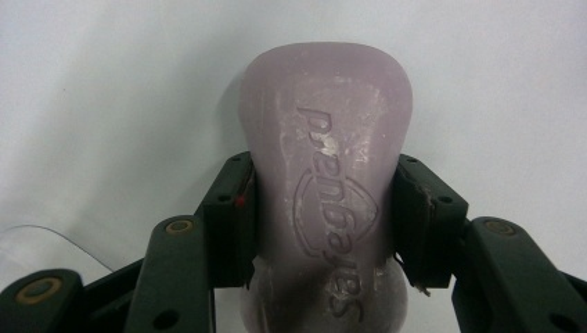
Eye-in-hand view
For this image, determine the depth of the point at <220, 250>. Answer in cm. Just the number.
7.2
Tell me how far into the scene the point at <544, 190> sits, measured from the camera. Answer in cm. Just the number.
11.0
Camera distance of the point at <331, 255>? Answer in cm. Just the number.
7.0
How far is the point at <8, 117> from where the picture was taken? Answer in cm. Just the number.
10.9
In this picture, how far from the camera is the point at <11, 143>? Answer in cm. Just the number.
11.0
How far back from the lens is the point at <571, 193>? Answer in cm. Just the number.
11.1
Tell me if the point at <202, 183> is nearer to the camera than 6 cm.
No
